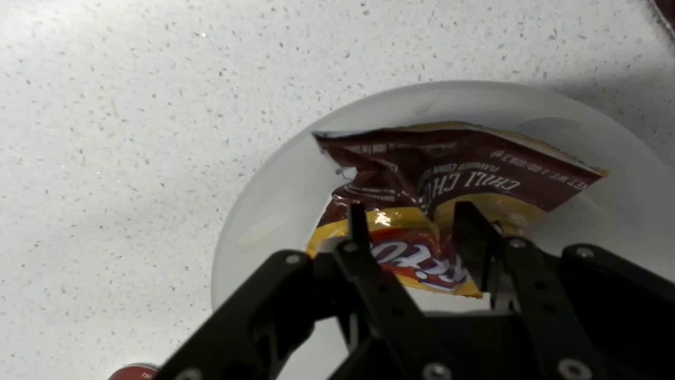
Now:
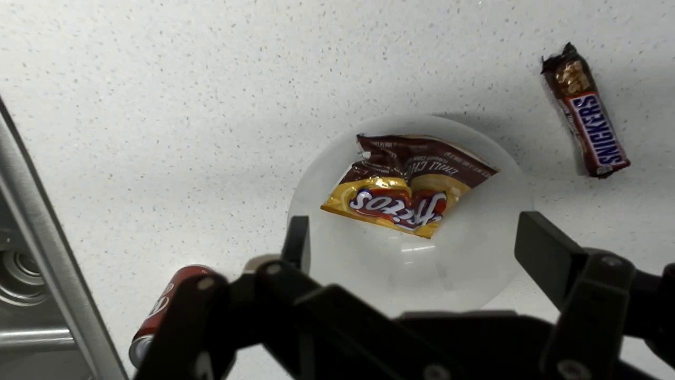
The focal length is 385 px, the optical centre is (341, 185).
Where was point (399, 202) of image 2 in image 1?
[422, 249]
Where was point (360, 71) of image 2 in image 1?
[329, 40]
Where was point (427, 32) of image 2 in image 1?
out of view
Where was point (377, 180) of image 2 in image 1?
[378, 215]
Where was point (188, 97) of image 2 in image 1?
[75, 119]
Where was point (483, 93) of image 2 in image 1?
[542, 47]
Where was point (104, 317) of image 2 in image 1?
out of view
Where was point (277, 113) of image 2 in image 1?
[211, 126]
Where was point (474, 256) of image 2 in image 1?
hidden
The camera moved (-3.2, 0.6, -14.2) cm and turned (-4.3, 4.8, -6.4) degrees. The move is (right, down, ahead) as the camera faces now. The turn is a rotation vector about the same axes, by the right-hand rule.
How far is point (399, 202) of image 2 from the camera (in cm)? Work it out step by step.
Match in image 1: (422, 249)
Lens distortion: small
Without the rotation = (422, 249) rotated by (4.3, -4.8, 6.4) degrees = (382, 226)
Parallax in y = 226 − 202 = 24 px
Pixels from centre = 226 − 185 = 41 px
Depth = (focal length × move down − pixels from centre × move ahead) / parallax = (385 × 0.6 − 41 × (-14.2)) / 24 = (231 − (-582.2)) / 24 = 813.2 / 24 = 33.9 cm
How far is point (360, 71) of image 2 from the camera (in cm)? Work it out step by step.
Match in image 1: (329, 40)
Lens distortion: small
Without the rotation = (329, 40) rotated by (4.3, -4.8, 6.4) degrees = (314, 3)
Parallax in y = 3 − 71 = -68 px
Pixels from centre = 3 − 185 = -182 px
Depth = (focal length × move down − pixels from centre × move ahead) / parallax = (385 × 0.6 − (-182) × (-14.2)) / (-68) = (231 − 2584.4) / (-68) = -2353.4 / (-68) = 34.6 cm
